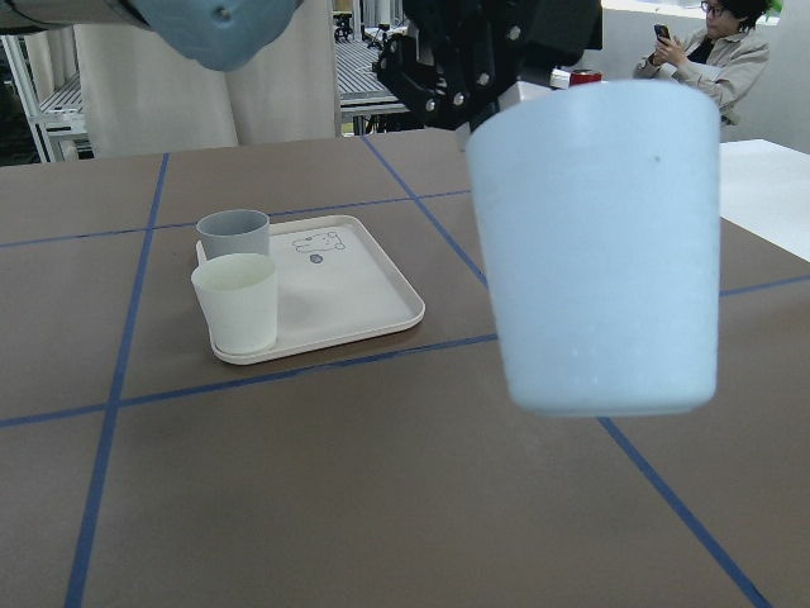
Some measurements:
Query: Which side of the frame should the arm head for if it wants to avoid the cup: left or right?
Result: right
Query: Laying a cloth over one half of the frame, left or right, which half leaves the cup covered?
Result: left
